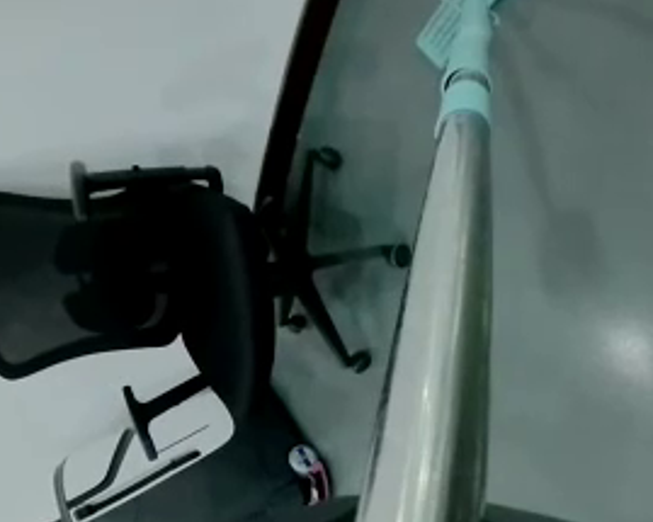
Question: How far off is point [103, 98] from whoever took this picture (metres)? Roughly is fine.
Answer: 0.88 m

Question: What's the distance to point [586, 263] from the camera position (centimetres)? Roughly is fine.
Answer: 56 cm

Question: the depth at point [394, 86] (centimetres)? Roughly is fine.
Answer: 90 cm

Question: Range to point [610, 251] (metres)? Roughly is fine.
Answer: 0.53 m

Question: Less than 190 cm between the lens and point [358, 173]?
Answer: yes

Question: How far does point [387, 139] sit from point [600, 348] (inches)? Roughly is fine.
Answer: 28 in

